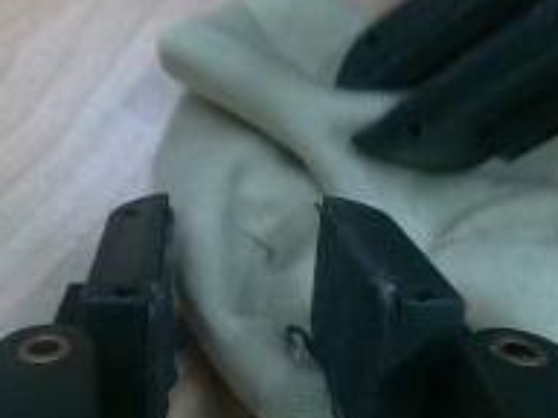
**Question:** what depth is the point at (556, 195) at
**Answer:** about 10.5 centimeters

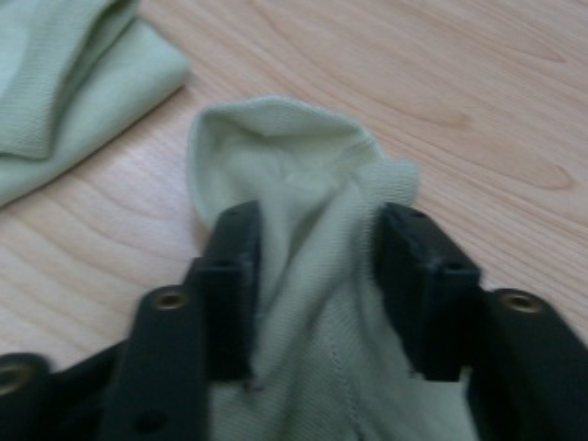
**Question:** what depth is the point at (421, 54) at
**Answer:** about 16.3 centimeters

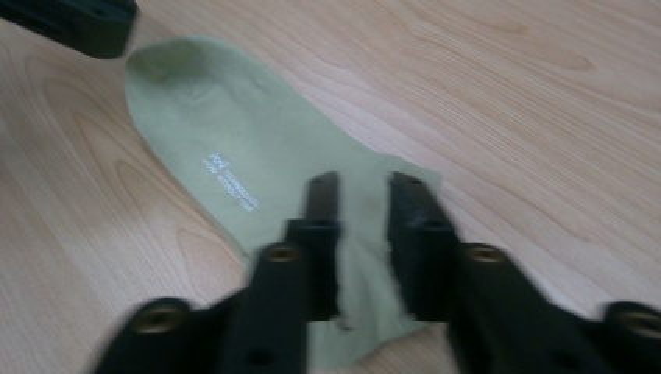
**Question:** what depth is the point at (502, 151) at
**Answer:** about 17.6 centimeters

